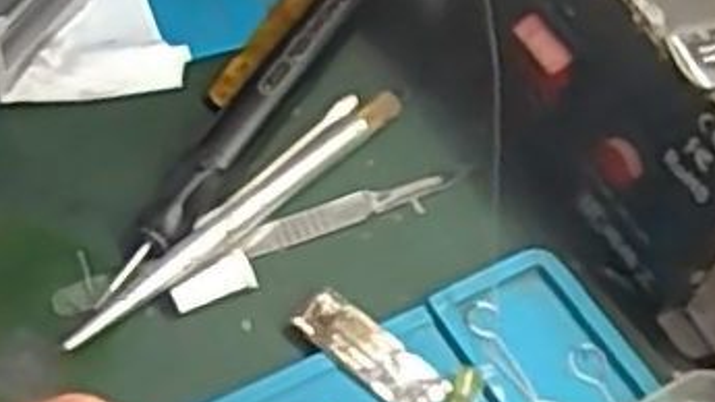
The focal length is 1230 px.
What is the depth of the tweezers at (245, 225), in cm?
35.6
